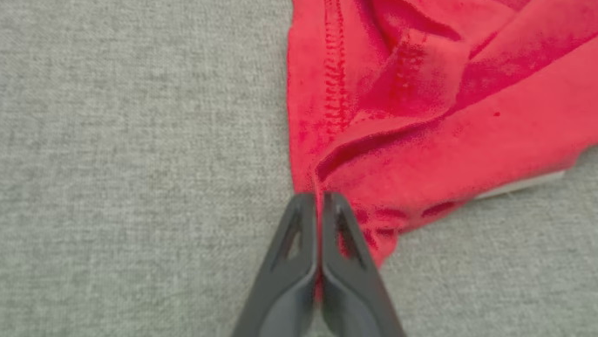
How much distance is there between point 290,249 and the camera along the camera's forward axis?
8.9 centimetres

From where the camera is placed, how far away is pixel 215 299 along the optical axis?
3.68 inches

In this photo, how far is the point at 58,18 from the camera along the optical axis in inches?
5.07

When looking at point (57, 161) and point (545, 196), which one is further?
point (545, 196)

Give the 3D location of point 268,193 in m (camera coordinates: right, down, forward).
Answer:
(-0.008, 0.006, 0.110)

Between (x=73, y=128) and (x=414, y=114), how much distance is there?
9.4 cm

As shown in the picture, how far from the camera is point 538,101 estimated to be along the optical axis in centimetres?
14.0

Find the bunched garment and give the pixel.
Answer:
(462, 57)

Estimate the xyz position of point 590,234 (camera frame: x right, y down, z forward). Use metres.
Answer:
(0.087, 0.020, 0.123)

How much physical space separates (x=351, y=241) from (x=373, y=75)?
0.069m

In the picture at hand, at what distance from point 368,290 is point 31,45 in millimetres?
115

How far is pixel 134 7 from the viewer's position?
0.451ft

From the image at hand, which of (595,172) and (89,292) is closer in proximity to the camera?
(89,292)

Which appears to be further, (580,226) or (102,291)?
(580,226)

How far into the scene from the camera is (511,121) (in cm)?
13.5

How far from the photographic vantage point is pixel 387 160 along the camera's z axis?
0.120 m

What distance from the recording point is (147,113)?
115mm

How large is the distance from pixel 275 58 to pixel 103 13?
2.16 inches
